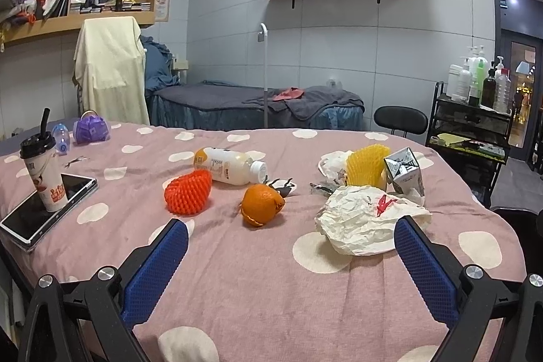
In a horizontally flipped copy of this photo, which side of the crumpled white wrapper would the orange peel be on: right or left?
right

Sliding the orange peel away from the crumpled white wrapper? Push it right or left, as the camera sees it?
left

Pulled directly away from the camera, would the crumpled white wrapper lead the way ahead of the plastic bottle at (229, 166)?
no

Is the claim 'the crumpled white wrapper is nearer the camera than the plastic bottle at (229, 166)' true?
yes

